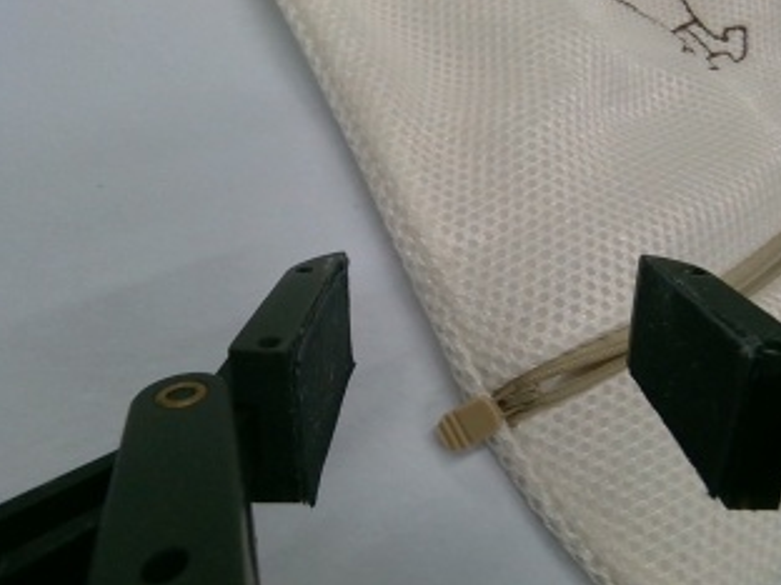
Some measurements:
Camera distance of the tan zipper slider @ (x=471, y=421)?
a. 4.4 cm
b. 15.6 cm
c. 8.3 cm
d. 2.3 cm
b

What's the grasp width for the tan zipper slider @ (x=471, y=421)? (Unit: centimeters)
1.1 cm

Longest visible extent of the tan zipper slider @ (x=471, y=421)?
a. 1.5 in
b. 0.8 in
b

